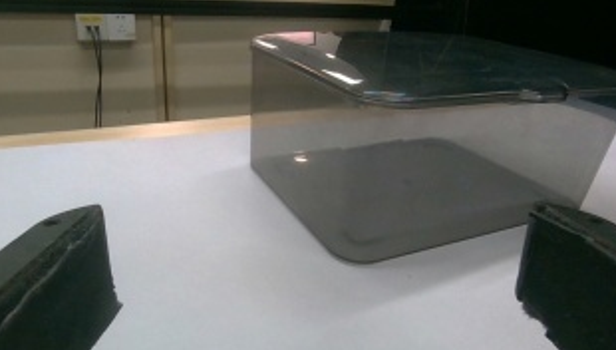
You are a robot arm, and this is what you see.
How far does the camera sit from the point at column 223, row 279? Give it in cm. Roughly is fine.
23 cm
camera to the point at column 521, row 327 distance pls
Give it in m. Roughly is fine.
0.22 m
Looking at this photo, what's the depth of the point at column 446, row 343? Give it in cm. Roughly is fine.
21 cm
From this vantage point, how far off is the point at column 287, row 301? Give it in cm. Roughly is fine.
22 cm
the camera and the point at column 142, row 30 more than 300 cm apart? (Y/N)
N
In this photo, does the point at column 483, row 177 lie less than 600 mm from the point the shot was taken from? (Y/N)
Y
